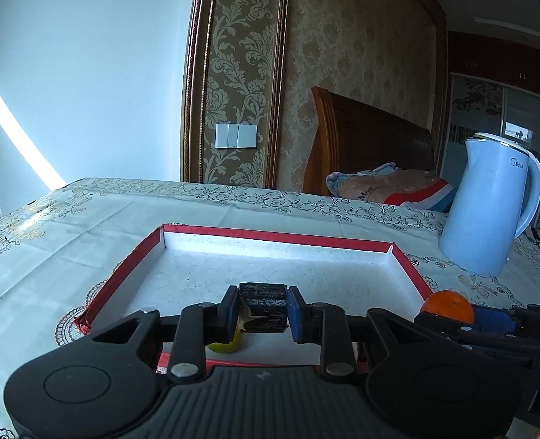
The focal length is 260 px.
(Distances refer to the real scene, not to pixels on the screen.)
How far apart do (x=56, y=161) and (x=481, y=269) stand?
1.126 meters

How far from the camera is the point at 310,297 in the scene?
0.901 ft

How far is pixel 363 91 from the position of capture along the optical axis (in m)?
1.419

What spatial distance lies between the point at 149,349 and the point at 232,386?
3.6cm

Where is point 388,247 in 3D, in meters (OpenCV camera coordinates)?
(0.164, 0.038, 0.340)

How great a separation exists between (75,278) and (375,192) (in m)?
1.068

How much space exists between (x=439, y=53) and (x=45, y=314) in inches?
131.47

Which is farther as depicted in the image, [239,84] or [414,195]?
[414,195]

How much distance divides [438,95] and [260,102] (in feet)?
7.774

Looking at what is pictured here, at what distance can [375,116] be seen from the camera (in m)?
1.455

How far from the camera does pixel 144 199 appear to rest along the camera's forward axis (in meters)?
0.505

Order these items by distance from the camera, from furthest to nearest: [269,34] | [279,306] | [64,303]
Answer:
[269,34] > [64,303] > [279,306]

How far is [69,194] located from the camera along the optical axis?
495 mm

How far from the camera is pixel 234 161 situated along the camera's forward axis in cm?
98.5

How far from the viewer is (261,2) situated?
2.573ft

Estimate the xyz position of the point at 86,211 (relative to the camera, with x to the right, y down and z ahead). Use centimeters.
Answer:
(-36.1, -2.0, 43.0)

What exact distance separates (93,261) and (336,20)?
1.516 metres

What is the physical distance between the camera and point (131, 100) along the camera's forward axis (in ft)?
2.359

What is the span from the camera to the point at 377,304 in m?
0.270

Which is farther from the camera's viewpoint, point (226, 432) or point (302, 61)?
point (302, 61)

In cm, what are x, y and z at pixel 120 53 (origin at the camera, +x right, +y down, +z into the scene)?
(-47.7, -54.6, 63.2)

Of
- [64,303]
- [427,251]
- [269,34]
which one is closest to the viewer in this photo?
[64,303]

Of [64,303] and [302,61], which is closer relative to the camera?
[64,303]
